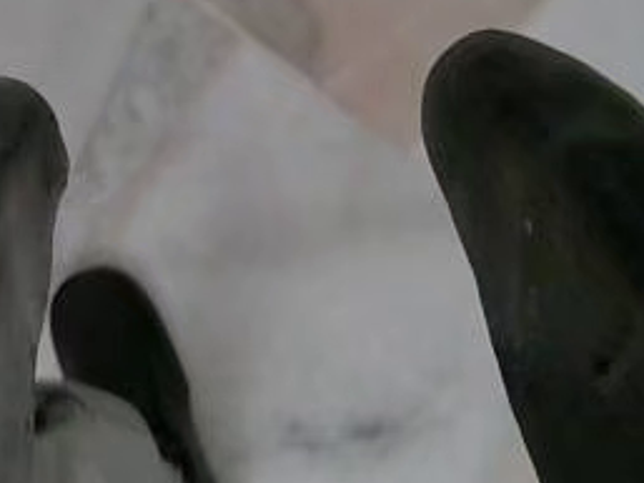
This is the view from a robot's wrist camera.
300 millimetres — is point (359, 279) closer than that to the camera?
no
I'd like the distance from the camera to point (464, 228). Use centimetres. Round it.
10 centimetres
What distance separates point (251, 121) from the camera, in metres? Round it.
0.65 metres
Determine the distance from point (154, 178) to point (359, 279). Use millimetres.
146 millimetres
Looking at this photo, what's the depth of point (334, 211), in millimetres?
662 millimetres
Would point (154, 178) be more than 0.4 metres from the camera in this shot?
yes
